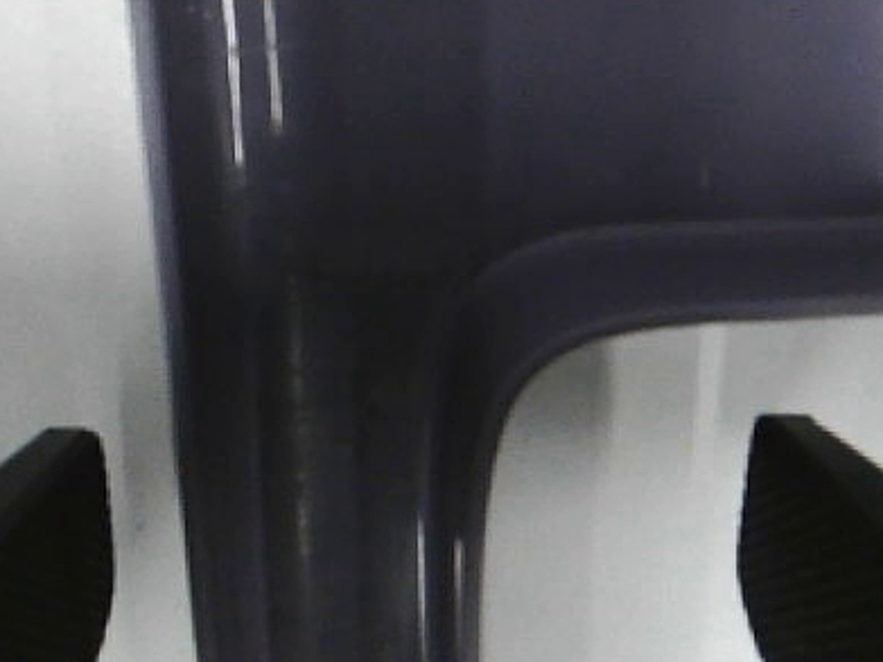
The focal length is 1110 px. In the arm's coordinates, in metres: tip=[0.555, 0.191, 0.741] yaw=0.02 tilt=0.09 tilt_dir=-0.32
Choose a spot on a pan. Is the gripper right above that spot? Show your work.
Pan: pixel (561, 12)
Where the gripper would land: (407, 423)
Gap right in the image ≈ 0.016 m
Gap up in the image ≈ 0.050 m
Image right, in the arm's axes = (cos(yaw), sin(yaw)) = (cos(0.02), sin(0.02)) = (1.000, 0.020)
Image up, in the arm's axes = (-sin(yaw), cos(yaw)) = (-0.020, 1.000)
Move = gap right × image right + gap up × image up = 0.016 × (1.000, 0.020) + 0.050 × (-0.020, 1.000) = (0.015, 0.050) m
Goal = tip + move = (0.555, 0.191) + (0.015, 0.050) = (0.570, 0.241) m
Distance to move = √(0.015² + 0.050²) = 0.052 m
Lined up (within 0.02 m)? 0.052 ≥ 0.02, so no
